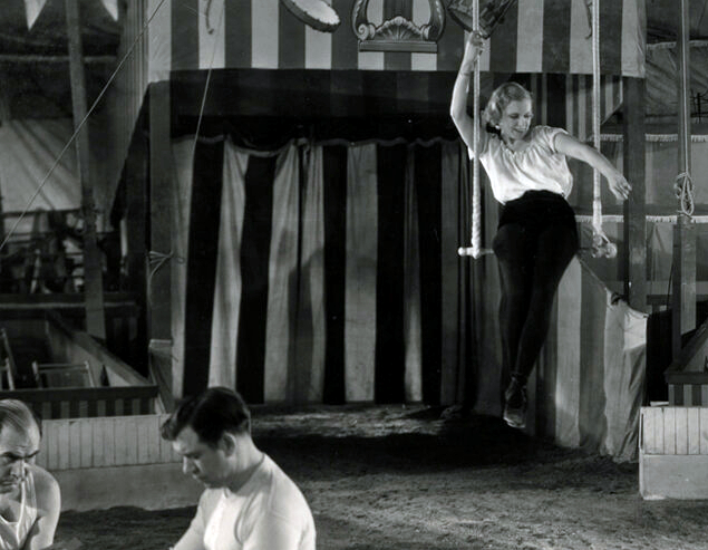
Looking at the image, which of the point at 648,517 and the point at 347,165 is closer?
the point at 648,517

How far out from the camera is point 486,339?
32.3 feet

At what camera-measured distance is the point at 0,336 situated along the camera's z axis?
932cm

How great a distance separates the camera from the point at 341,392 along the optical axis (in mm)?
9433

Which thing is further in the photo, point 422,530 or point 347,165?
point 347,165

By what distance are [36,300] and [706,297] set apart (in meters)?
5.63

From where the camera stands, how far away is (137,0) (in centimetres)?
828

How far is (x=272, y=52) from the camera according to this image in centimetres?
751

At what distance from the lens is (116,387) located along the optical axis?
735cm

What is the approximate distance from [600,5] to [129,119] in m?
3.79

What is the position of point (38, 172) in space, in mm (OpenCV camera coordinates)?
(-2986, -969, 11747)

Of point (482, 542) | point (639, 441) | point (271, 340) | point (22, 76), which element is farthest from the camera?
point (22, 76)

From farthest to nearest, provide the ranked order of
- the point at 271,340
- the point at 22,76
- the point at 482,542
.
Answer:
the point at 22,76
the point at 271,340
the point at 482,542

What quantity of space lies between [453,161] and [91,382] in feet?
11.2

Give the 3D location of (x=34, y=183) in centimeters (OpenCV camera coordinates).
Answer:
(-302, -86, 1170)

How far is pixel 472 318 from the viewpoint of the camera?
1005 centimetres

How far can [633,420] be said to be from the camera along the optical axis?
817 centimetres

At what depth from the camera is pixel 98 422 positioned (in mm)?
7295

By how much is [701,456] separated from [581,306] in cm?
161

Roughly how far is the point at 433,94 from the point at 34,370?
367cm

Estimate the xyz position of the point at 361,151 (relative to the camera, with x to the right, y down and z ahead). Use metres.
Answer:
(0.06, -0.95, 9.60)

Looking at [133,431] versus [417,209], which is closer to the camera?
[133,431]

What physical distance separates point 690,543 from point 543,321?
6.76 feet
